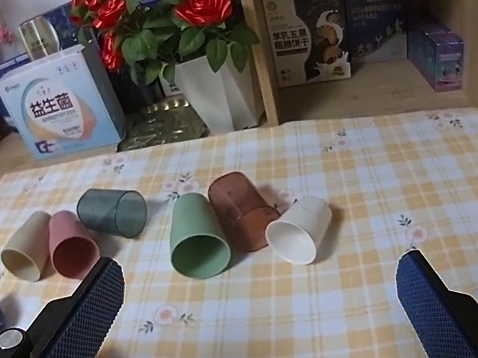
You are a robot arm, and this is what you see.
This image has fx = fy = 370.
hey, quick one: which side does the red cup at pixel (75, 251) need to scoot toward to be centred horizontally in the picture?
Answer:
right
left or right: which way does the white cup at pixel (304, 227) go to reach the red cup at pixel (75, 251)?
Answer:
left
